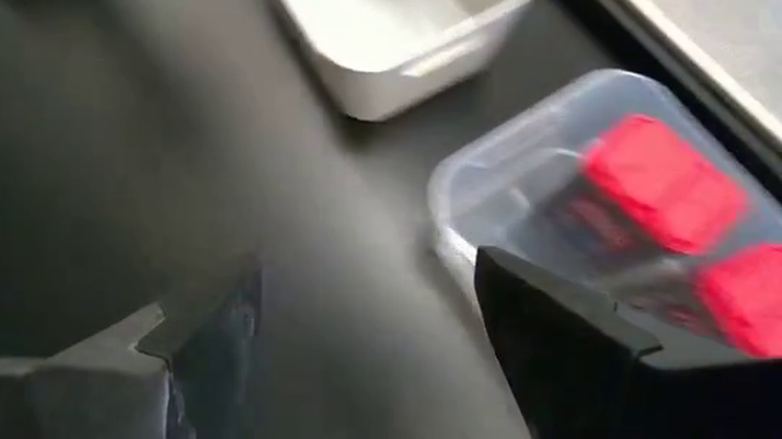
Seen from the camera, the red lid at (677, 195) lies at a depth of 8.7 inches.
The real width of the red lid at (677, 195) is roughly 1.8 inches.
